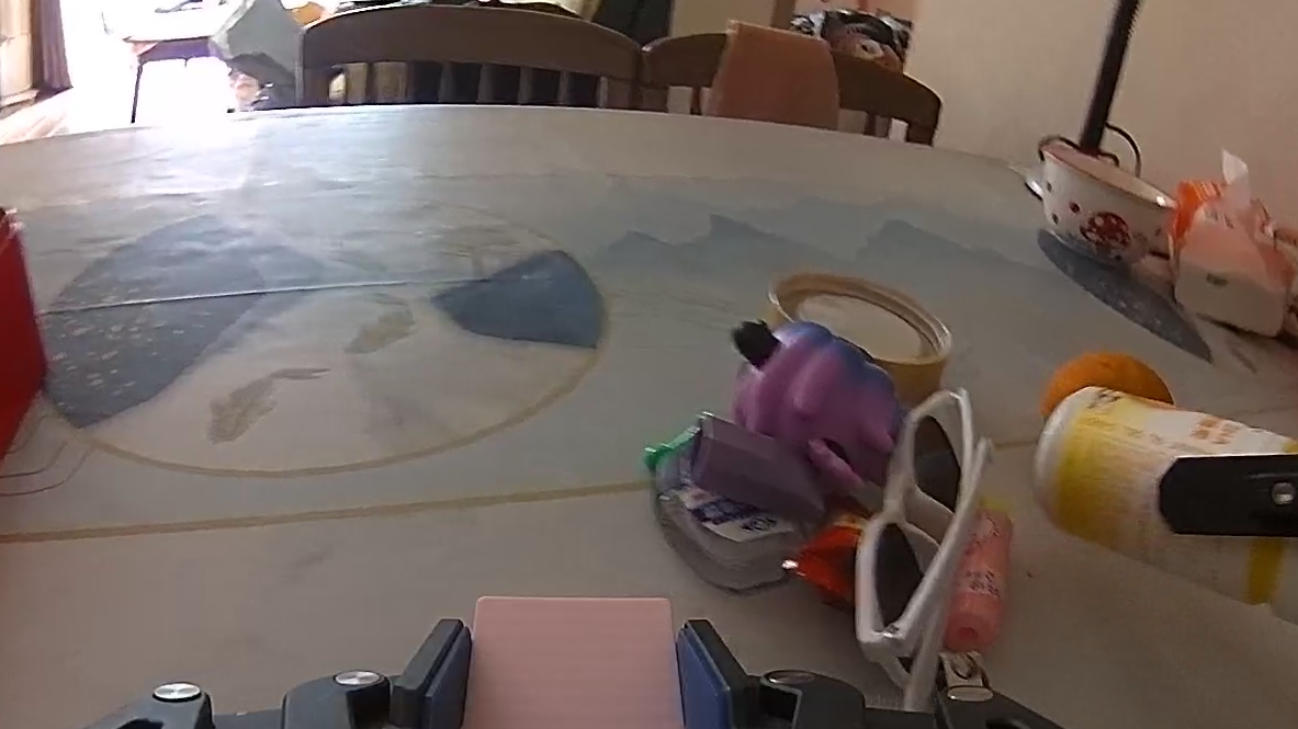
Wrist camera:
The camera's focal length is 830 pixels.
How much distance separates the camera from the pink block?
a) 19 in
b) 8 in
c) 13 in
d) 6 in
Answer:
d
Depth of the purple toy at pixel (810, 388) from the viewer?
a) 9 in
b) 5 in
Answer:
a
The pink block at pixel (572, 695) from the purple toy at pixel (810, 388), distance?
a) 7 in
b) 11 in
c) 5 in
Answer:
c
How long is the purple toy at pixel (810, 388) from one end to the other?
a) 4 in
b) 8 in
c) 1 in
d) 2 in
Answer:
d
